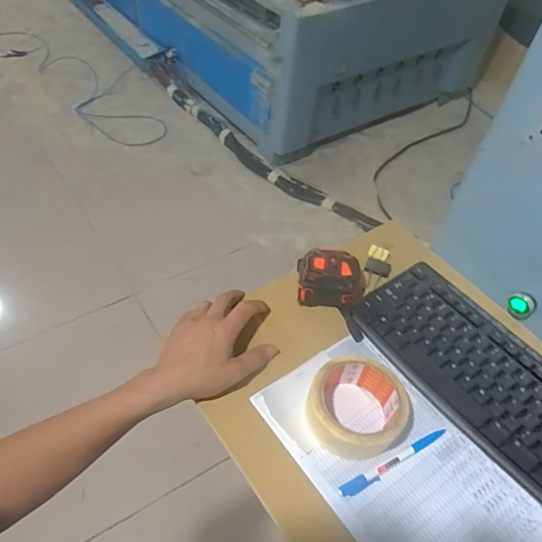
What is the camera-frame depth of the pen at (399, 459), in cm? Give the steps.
Opposite edges: (339, 494), (445, 431)
Actual size across the line of sight ≈ 12.7 cm
Size in pixels = √((445 - 339)² + (494 - 431)²) = 123 px
Focal length ≈ 470 px
Distance = focal length · actual size / size in pixels = 470 · 12.7 / 123 = 48.5 cm
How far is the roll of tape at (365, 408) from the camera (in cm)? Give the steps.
Opposite edges: (305, 408), (411, 408)
Actual size across the line of sight ≈ 11.2 cm
Size in pixels = 411 - 305 = 106 px
Distance = focal length · actual size / size in pixels = 470 · 11.2 / 106 = 49.7 cm
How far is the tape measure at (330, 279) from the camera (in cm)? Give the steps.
Opposite edges: (297, 279), (365, 280)
Actual size across the line of sight ≈ 8.6 cm
Size in pixels = √((365 - 297)² + (280 - 279)²) = 68 px
Distance = focal length · actual size / size in pixels = 470 · 8.6 / 68 = 59.4 cm
